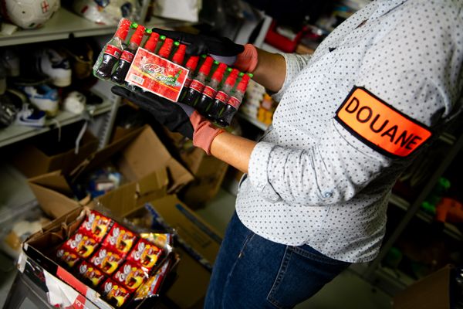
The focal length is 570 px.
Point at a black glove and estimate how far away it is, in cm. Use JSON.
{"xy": [204, 43], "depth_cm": 100.6}
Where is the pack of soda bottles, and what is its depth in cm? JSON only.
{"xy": [170, 73], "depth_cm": 99.0}
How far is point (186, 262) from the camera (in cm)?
146.5
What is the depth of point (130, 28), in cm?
101.5
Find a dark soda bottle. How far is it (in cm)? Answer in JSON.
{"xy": [113, 50], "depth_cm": 98.2}
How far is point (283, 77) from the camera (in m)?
1.06
